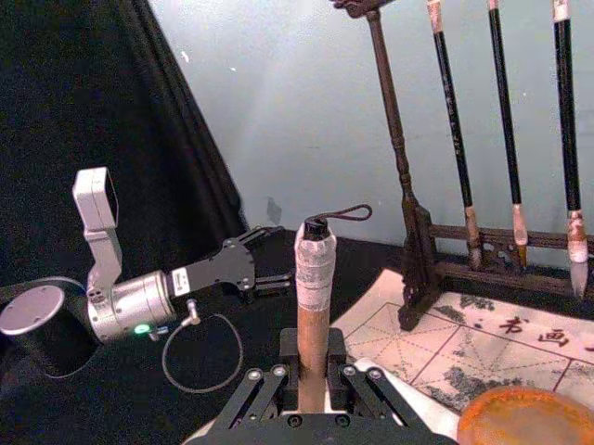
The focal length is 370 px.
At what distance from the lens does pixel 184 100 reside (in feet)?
3.034

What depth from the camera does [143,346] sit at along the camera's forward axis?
1.969 ft

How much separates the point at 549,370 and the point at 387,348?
0.486 feet

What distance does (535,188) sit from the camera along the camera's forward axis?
1.376 feet

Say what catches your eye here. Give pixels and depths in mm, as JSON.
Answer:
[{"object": "shaft", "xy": [315, 311], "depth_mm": 132}]

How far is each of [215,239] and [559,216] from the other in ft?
2.592

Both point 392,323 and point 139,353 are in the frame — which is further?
point 139,353

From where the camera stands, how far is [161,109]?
0.917 metres

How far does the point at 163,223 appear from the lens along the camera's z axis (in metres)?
0.937

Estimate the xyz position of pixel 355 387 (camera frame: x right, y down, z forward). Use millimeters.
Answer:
(21, 57, 126)

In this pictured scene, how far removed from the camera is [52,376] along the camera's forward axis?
0.370 metres

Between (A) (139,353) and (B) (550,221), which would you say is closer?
(B) (550,221)

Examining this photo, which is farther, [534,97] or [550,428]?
[534,97]

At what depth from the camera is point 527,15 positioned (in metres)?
0.354

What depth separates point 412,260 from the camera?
0.407 m

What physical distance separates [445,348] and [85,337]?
372 mm

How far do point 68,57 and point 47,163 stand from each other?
0.813 feet

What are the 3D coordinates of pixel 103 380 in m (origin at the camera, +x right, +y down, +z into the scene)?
(-0.287, 0.237, 0.542)
